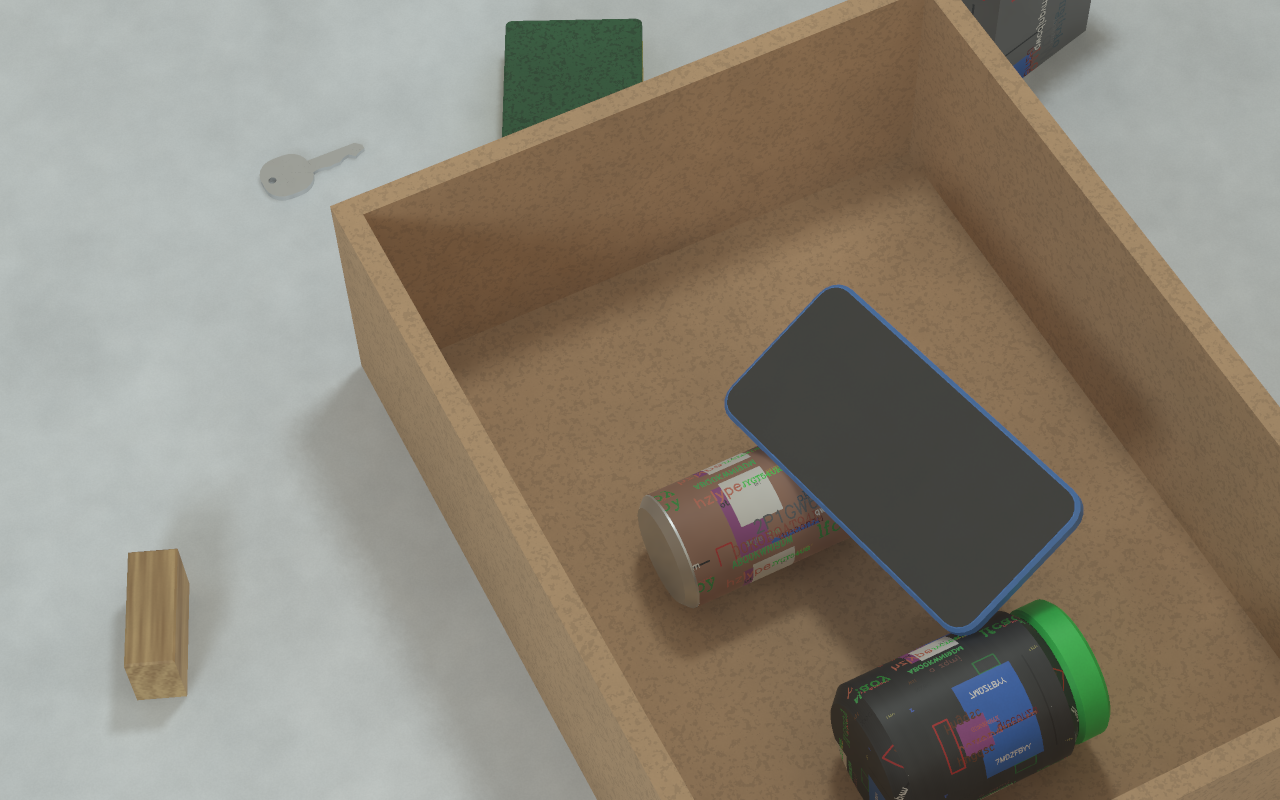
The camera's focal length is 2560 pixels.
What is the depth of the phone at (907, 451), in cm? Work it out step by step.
Actual size ≈ 7.6 cm
Edges: (838, 524), (965, 392)
Apparent size = sqrt((965 - 838)^2 + (524 - 392)^2) = 183 px
Distance from the camera = focal length * actual size / apparent size = 2560 * 7.6 / 183 = 106.3 cm
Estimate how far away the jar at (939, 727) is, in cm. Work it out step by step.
Actual size ≈ 11.1 cm
Edges: (848, 770), (1094, 655)
Apparent size = sqrt((1094 - 848)^2 + (770 - 655)^2) = 272 px
Distance from the camera = focal length * actual size / apparent size = 2560 * 11.1 / 272 = 104.5 cm
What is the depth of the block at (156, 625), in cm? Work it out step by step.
Actual size ≈ 6.4 cm
Edges: (155, 698), (158, 550)
Apparent size = sqrt((158 - 155)^2 + (698 - 550)^2) = 148 px
Distance from the camera = focal length * actual size / apparent size = 2560 * 6.4 / 148 = 110.7 cm
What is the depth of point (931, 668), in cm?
103.0
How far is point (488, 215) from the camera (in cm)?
114.0
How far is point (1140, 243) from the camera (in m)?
1.081
